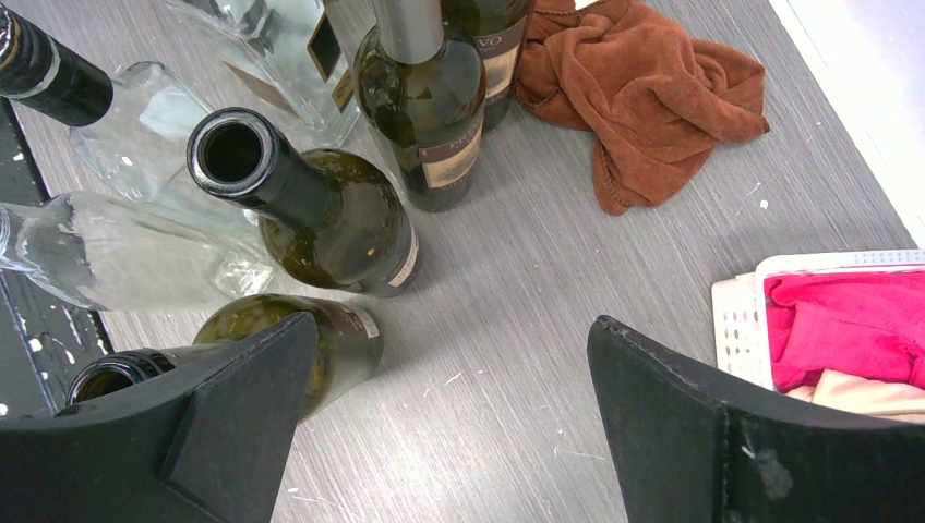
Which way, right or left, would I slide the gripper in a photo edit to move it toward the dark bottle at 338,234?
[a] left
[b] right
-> [a]
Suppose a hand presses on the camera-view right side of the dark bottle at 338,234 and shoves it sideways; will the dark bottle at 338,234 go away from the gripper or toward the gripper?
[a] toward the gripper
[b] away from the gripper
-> [b]
